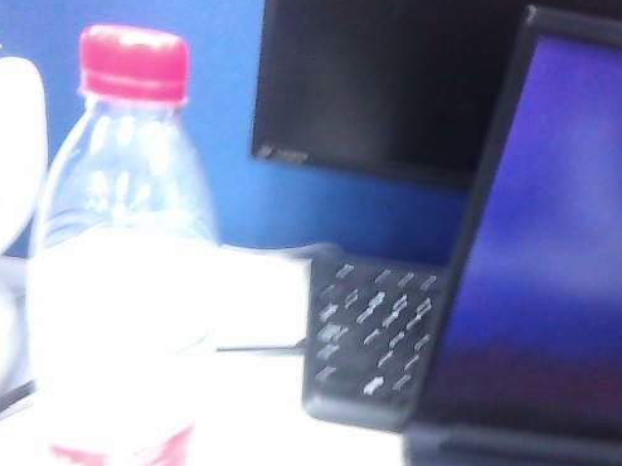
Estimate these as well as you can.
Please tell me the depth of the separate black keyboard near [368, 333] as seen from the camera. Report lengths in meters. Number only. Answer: 0.396
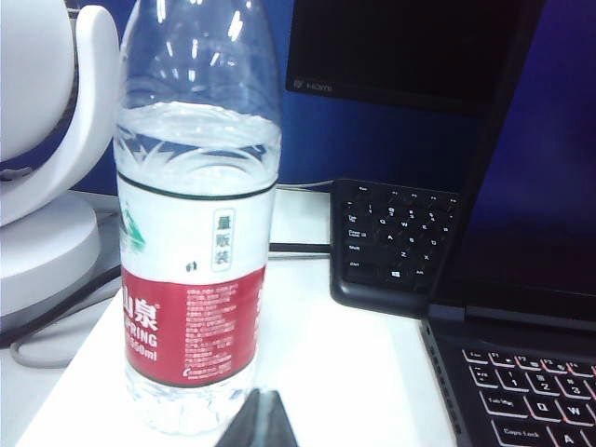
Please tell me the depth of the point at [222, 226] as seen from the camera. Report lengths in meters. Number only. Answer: 0.154
